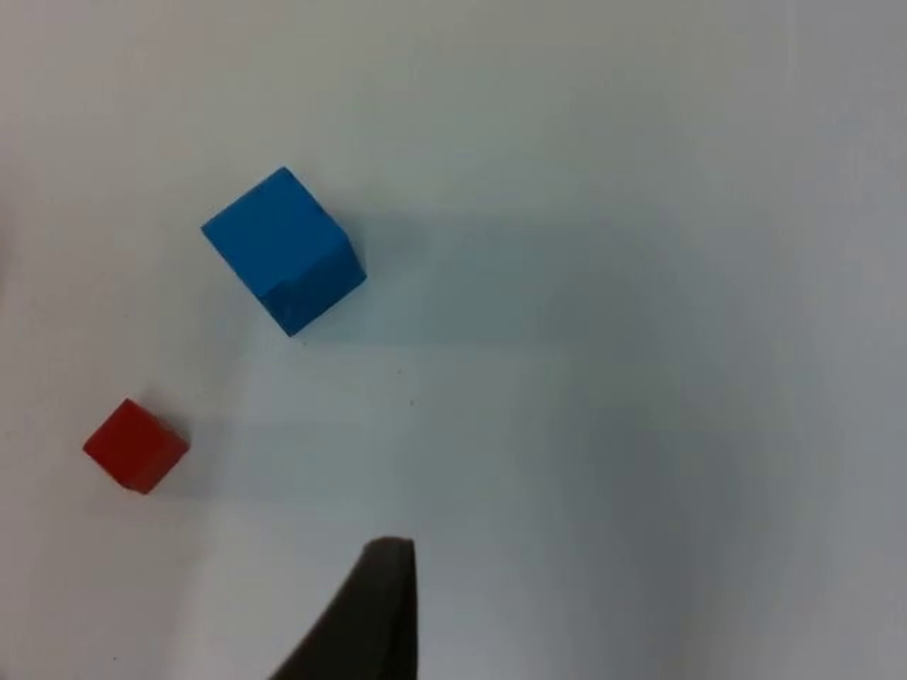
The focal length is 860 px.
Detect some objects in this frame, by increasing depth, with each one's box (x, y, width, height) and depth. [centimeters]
- red cube: [84, 400, 104, 94], 38.7 cm
- blue cube: [203, 167, 163, 169], 38.9 cm

